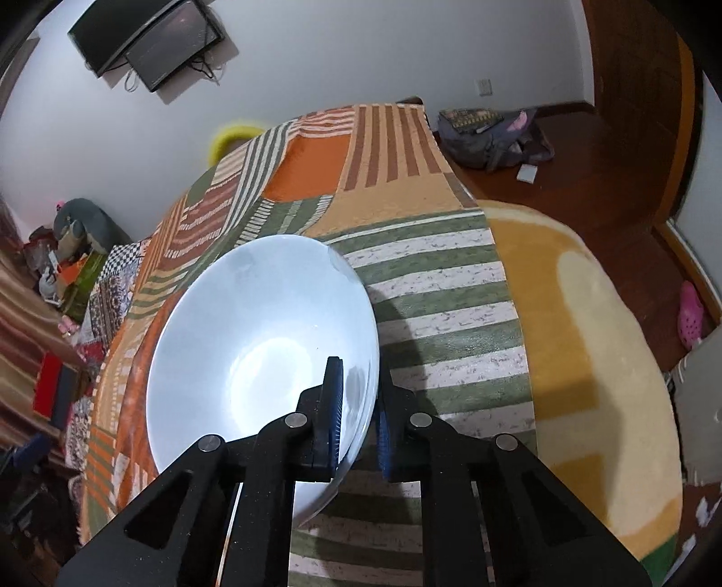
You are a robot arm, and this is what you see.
Input: In this photo, does the white bowl at (252, 352) lie less than 10 cm from the point the shot was taken from?
(1) No
(2) Yes
Output: (1)
Input: Tell me how far into the scene the spot at (385, 415) sits, measured from the camera.
(1) 8.3 cm
(2) 23.2 cm
(3) 38.7 cm
(4) 13.8 cm
Output: (1)
Input: How much distance separates the camera from the spot at (452, 156)?
(1) 104.0 cm
(2) 189.3 cm
(3) 344.6 cm
Output: (1)
Input: Can you tell how far the spot at (196, 397) is from the camera?
(1) 24.2 cm
(2) 64.2 cm
(3) 14.8 cm
(4) 39.4 cm
Output: (3)
